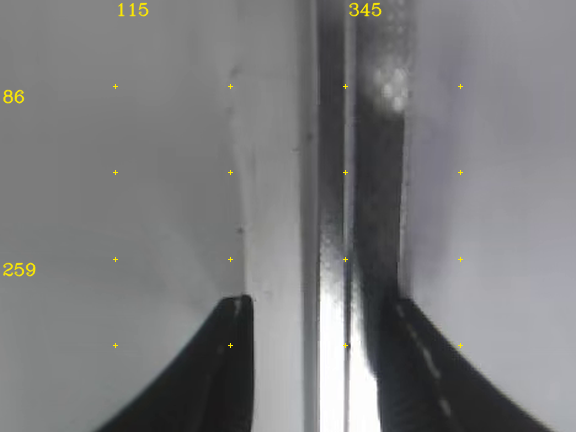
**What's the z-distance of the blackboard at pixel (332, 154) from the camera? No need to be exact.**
0.11m

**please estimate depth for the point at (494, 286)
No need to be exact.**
0.13m

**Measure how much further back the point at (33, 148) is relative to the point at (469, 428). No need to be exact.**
0.04m

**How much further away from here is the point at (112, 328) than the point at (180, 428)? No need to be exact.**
0.06m

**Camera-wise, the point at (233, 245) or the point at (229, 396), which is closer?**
the point at (229, 396)

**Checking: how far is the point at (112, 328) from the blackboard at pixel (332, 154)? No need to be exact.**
0.06m

